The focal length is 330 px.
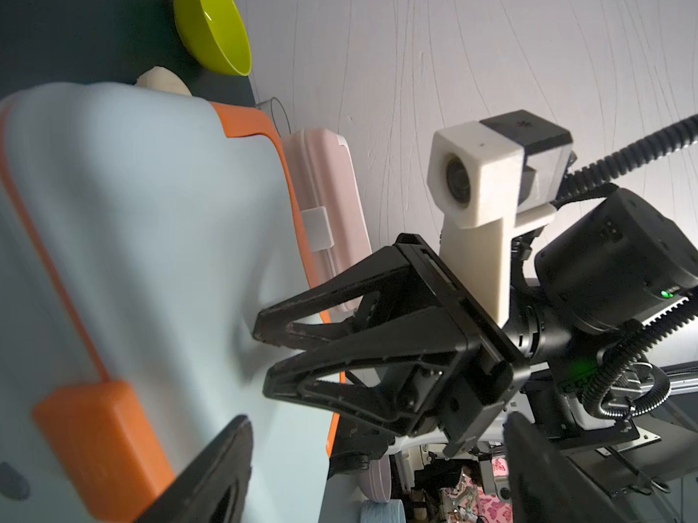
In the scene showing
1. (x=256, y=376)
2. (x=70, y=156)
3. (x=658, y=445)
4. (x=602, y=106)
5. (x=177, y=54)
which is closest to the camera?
(x=70, y=156)

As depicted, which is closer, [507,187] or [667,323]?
[507,187]

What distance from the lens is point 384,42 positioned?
0.58 meters

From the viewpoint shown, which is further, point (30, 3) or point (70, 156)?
point (30, 3)

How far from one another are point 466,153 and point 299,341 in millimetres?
111

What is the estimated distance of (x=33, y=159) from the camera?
92 mm

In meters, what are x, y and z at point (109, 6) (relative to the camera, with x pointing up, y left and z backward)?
(0.216, 0.214, -0.310)

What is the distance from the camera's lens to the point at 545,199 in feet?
0.42

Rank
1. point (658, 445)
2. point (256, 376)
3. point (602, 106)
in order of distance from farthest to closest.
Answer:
point (658, 445), point (602, 106), point (256, 376)

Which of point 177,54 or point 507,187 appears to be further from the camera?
point 177,54

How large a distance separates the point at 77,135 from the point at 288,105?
0.59 metres

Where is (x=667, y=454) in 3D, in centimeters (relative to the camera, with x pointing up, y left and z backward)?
(-32.2, -56.6, -55.4)

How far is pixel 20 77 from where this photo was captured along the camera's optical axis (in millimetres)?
229

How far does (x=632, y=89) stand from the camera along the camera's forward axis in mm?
528

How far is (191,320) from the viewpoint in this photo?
0.376 ft

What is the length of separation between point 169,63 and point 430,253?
37.1 centimetres

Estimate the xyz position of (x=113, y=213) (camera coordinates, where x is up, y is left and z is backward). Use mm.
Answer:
(13, 66, -100)

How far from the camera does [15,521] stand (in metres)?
0.14

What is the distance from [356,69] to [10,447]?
623 millimetres

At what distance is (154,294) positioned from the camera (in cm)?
10.8

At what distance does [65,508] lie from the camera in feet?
0.44

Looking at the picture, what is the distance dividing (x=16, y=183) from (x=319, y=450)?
0.580 feet
